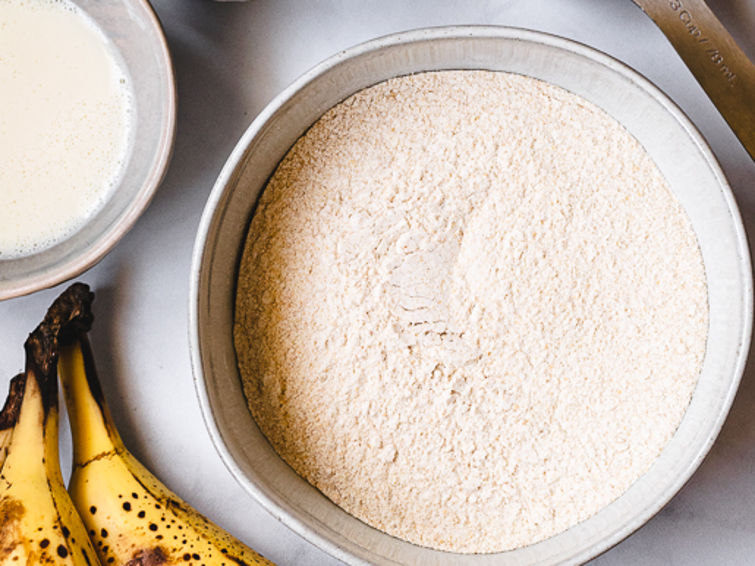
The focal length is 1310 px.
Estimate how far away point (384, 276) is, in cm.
36.6
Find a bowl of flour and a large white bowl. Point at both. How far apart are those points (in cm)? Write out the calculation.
Bowl of flour: pixel (468, 304), depth ≈ 36.4 cm
Large white bowl: pixel (468, 54), depth ≈ 37.0 cm
Difference across the image ≈ 7.1 cm
Depth difference = 37.0 − 36.4 = 0.6 cm
Total distance = √(difference across the image² + depth difference²) = √(7.1² + 0.6²) = 7.1 cm
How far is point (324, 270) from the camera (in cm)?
37.0
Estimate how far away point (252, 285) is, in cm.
37.9
